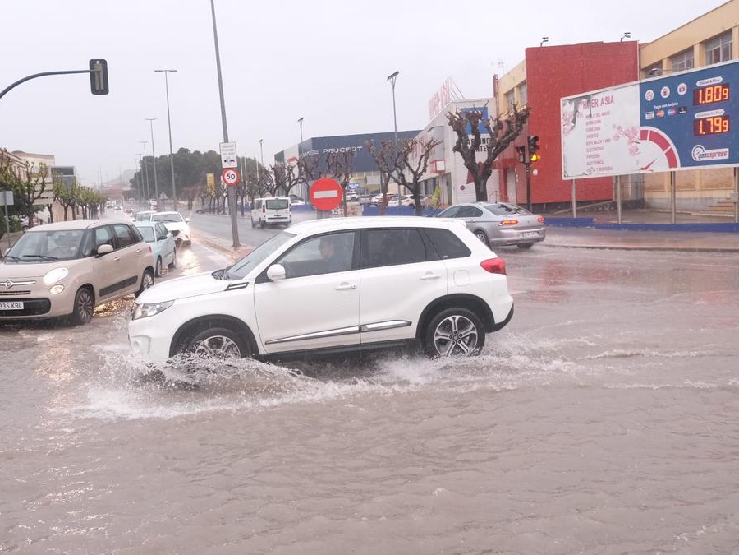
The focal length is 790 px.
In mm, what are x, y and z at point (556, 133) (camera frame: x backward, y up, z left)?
(-43461, 7773, -10075)

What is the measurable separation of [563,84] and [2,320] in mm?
36847

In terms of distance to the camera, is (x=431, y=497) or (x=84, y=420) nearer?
(x=431, y=497)

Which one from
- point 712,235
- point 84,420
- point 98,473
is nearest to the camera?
point 98,473

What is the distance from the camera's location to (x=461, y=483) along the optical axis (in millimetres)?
5018

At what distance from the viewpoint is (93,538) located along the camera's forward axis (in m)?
4.29

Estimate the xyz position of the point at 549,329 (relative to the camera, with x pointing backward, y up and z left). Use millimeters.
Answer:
(-10194, -657, -2281)

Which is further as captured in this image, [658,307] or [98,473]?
[658,307]

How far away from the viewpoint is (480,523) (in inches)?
175

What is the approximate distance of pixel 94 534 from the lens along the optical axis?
171 inches

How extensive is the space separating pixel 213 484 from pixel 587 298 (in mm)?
8964

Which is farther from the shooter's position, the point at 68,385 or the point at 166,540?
the point at 68,385

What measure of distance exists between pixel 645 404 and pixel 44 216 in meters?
79.1

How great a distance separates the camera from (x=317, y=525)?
443 cm

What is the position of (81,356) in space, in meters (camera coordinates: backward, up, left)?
(-9.46, -0.96, 3.51)

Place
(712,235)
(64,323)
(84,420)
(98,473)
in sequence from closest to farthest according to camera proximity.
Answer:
(98,473), (84,420), (64,323), (712,235)

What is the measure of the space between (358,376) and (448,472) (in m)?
2.66

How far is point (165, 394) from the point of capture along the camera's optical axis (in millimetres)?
7290

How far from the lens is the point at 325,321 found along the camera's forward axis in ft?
24.8

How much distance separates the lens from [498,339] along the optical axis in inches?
368

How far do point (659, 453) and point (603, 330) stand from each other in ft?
15.1

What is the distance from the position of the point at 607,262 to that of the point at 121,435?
1488 cm

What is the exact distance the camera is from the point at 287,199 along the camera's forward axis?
50781mm
